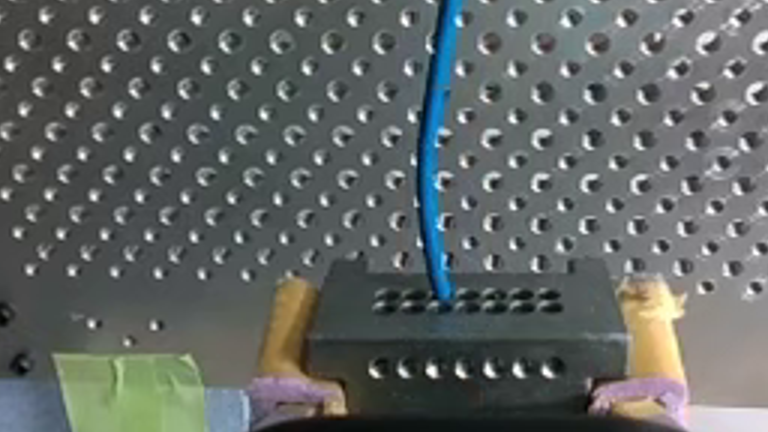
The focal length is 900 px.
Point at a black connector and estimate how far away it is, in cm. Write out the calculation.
Position in the image: (466, 334)
Opposite edges: (307, 338), (622, 334)
Span in pixels = sqrt((622 - 307)**2 + (338 - 334)**2) = 315 px
Actual span ~ 4.2 cm
Depth = focal length * actual span / span in pixels = 900 * 4.2 / 315 = 12.0 cm
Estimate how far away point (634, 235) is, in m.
0.37
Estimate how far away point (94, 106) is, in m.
0.36
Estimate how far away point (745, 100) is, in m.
0.34
